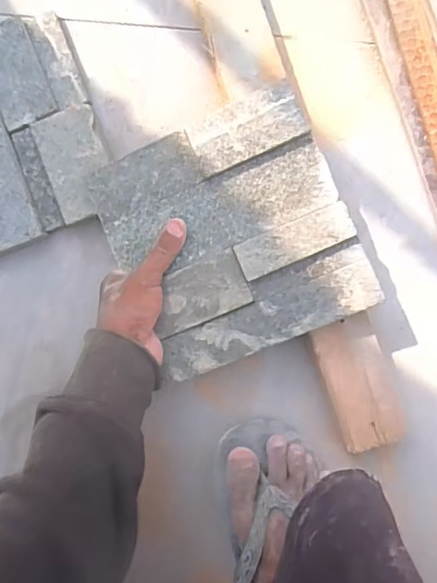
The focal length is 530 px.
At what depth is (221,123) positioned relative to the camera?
1.447 ft

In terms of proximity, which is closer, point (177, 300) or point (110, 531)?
point (110, 531)

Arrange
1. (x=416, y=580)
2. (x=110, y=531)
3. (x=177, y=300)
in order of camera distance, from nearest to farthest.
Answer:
(x=416, y=580) → (x=110, y=531) → (x=177, y=300)

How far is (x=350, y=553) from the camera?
296 mm

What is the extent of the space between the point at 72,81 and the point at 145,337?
258 mm

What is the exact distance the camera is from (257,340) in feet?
1.475

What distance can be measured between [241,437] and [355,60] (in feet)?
1.206

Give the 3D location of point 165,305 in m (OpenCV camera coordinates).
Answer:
(-0.046, 0.011, 0.452)

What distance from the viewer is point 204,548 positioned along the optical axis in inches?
19.65

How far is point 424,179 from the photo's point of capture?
1.598 feet

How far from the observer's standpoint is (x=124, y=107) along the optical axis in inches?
19.90

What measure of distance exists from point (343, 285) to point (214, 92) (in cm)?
22.2

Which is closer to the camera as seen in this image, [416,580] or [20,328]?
[416,580]

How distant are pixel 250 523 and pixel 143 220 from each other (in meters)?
0.272

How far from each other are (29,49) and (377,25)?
1.077 feet

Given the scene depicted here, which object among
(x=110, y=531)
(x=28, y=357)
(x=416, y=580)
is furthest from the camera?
(x=28, y=357)

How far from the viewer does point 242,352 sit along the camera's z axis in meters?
0.452

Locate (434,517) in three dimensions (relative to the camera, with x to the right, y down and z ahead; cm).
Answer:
(19.7, 20.5, 49.2)

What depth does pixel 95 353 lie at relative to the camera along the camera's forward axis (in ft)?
1.336

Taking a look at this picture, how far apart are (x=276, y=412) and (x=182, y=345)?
126 mm

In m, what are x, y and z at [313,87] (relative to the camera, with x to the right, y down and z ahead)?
(0.091, -0.197, 0.502)

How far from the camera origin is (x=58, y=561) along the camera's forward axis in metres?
0.325

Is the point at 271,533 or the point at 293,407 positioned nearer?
the point at 271,533
